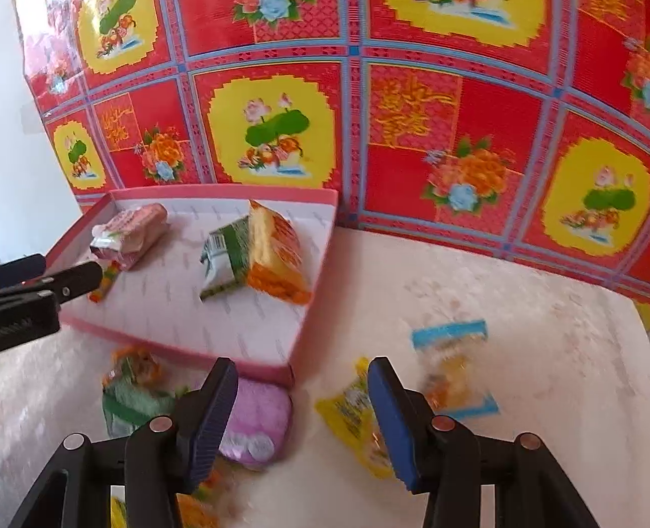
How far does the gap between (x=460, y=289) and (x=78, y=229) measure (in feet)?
1.265

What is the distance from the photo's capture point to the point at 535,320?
19.7cm

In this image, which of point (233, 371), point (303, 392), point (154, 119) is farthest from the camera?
point (154, 119)

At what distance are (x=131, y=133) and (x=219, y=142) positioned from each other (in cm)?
11.4

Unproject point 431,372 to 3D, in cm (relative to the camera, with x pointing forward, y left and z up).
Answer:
(16.9, -6.5, -6.4)

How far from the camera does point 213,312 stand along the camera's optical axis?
20.9 cm

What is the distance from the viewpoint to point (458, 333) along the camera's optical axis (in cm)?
17.0

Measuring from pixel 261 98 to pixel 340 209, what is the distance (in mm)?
120

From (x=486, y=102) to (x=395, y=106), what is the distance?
67 millimetres

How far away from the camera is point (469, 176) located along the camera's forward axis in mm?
218

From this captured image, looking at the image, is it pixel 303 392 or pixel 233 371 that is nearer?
pixel 233 371

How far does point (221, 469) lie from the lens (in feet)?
0.429

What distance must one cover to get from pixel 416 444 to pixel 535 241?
245mm

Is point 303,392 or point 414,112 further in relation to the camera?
point 414,112

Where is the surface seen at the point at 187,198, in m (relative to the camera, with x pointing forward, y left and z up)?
(0.298, 0.144, 0.071)

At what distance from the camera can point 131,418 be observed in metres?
0.118

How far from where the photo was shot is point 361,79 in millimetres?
192

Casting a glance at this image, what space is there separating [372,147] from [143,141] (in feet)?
0.767

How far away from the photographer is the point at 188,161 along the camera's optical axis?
10.91 inches

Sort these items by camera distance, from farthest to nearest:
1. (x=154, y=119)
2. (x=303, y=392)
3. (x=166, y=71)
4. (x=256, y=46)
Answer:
(x=154, y=119) > (x=166, y=71) > (x=256, y=46) > (x=303, y=392)

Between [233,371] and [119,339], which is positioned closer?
[233,371]

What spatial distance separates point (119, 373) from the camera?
13.6 cm

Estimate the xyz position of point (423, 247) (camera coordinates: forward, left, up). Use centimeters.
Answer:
(25.8, -8.5, 1.5)
